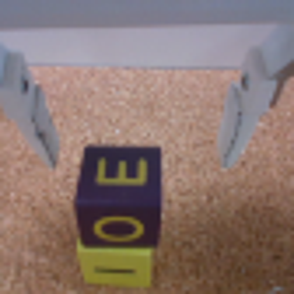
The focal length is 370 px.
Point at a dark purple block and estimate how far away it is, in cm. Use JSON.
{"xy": [117, 197], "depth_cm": 15.0}
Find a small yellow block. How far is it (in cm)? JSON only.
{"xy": [117, 267], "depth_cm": 17.9}
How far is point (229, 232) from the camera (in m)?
0.217
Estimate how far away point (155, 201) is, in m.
0.148
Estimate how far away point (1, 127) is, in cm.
27.9
